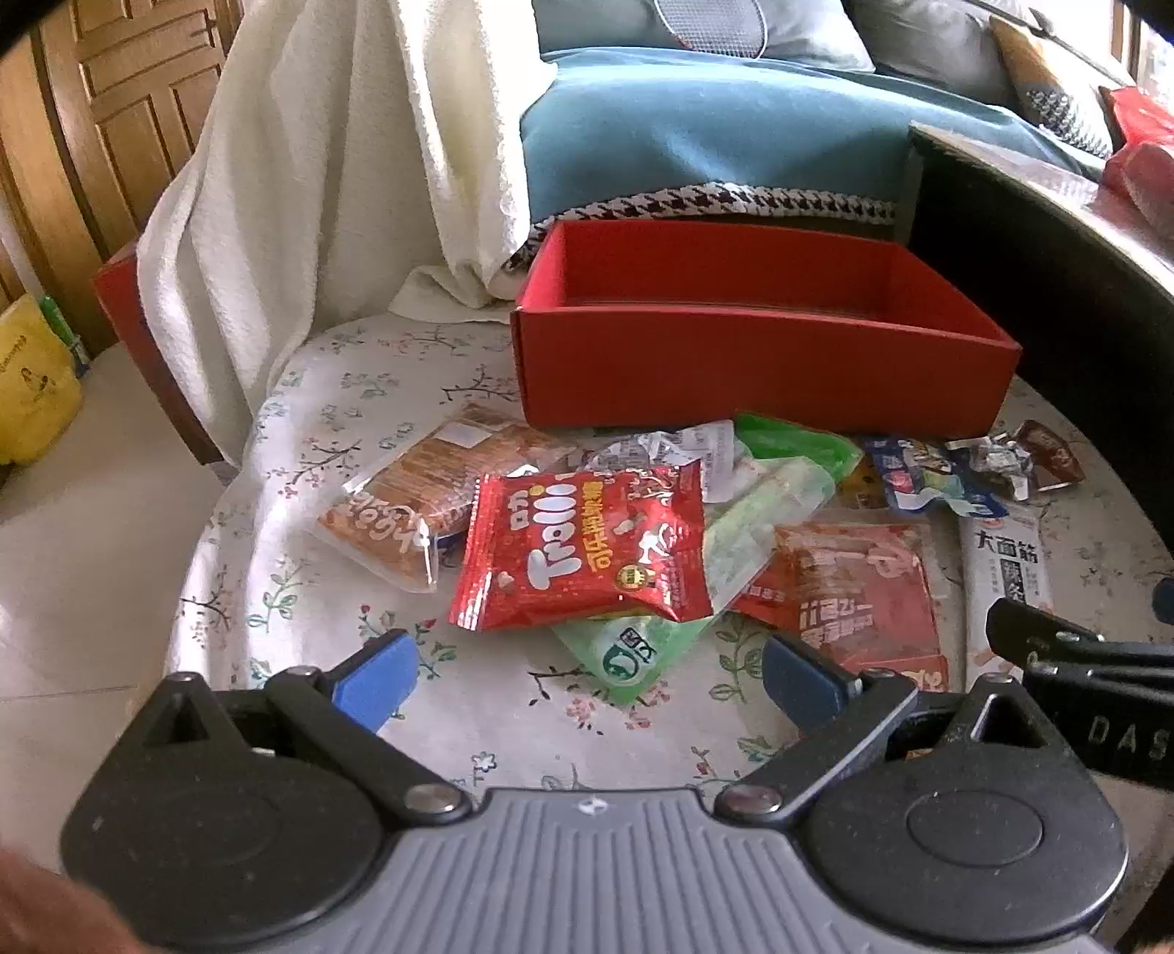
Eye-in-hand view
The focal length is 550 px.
The true length of the red packet at 556,548, not its pixel size, is 100 mm.
The red box at 662,323 lies at roughly 248 mm from the camera.
The depth of the red packet at 556,548 is 220 mm.
